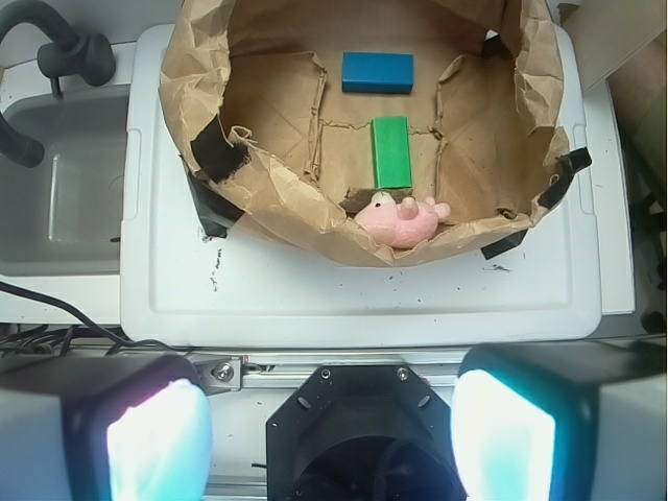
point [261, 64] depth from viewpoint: 30.2 cm.
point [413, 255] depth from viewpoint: 16.5 cm.
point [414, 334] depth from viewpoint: 28.4 cm.
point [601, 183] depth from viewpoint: 29.1 cm.
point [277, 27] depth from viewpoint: 29.1 cm.
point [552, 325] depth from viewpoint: 28.0 cm.
